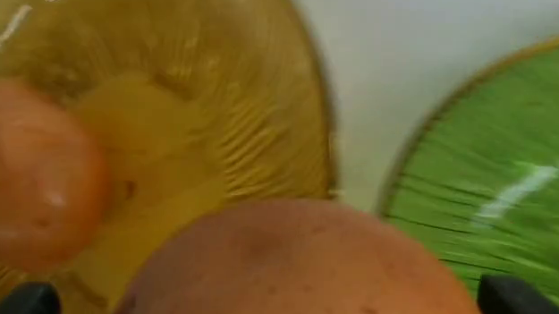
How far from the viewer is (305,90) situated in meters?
0.32

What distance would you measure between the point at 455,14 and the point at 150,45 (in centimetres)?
14.1

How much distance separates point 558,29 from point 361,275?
0.686 feet

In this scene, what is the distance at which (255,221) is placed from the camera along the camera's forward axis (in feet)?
0.33

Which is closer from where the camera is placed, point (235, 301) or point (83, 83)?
point (235, 301)

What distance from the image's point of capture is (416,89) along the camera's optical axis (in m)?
0.30

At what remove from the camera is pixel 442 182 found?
0.27 meters

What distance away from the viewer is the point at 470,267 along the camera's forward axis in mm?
271

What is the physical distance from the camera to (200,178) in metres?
0.35

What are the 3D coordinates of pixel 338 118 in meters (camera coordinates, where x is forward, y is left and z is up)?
(0.312, -0.023, 0.015)

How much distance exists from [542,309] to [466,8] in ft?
0.67

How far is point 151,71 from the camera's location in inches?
14.45

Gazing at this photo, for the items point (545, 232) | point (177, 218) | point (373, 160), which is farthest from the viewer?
point (177, 218)

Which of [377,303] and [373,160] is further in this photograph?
[373,160]

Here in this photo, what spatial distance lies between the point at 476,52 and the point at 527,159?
47mm

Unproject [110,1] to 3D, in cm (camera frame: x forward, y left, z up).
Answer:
(37.0, 7.8, 7.2)

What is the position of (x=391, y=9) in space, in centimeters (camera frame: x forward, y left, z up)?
(30.8, -4.2, 5.6)

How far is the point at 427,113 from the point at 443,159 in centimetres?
2.4

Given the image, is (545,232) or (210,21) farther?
(210,21)

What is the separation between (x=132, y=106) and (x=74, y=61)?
39mm

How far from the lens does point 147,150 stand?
14.35 inches

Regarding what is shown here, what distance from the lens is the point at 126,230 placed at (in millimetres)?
362

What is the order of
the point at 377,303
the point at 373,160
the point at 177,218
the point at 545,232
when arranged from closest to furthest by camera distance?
the point at 377,303, the point at 545,232, the point at 373,160, the point at 177,218
